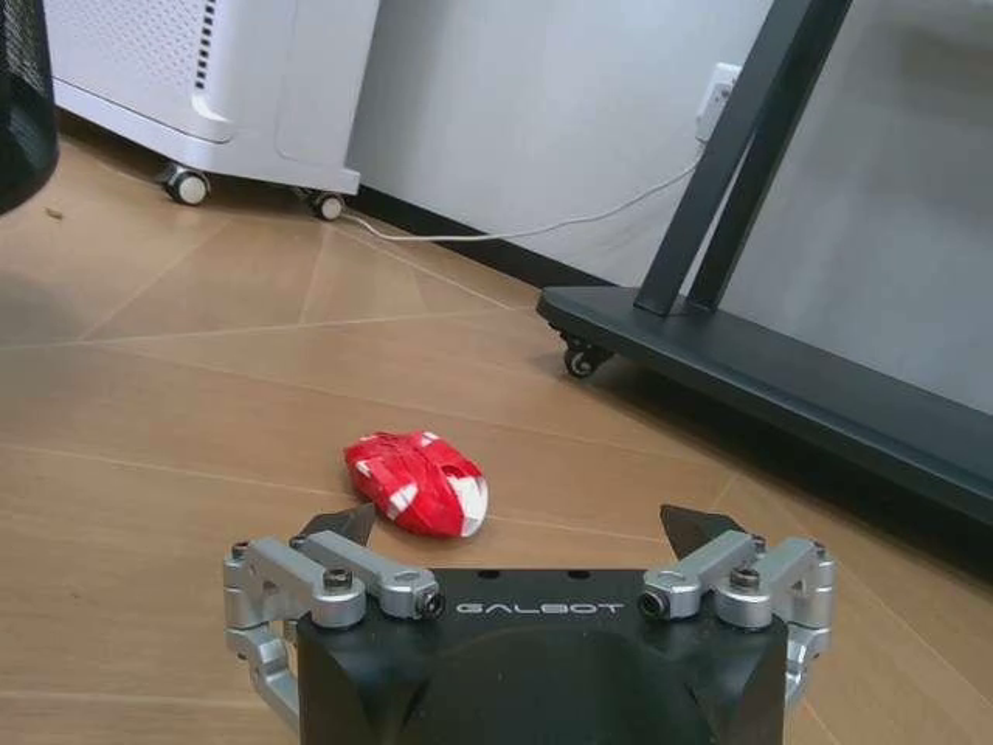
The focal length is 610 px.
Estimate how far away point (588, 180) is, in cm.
107.3
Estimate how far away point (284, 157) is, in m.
0.983
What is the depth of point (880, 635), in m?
0.382
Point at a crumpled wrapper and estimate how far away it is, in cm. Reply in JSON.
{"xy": [416, 483], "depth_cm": 32.2}
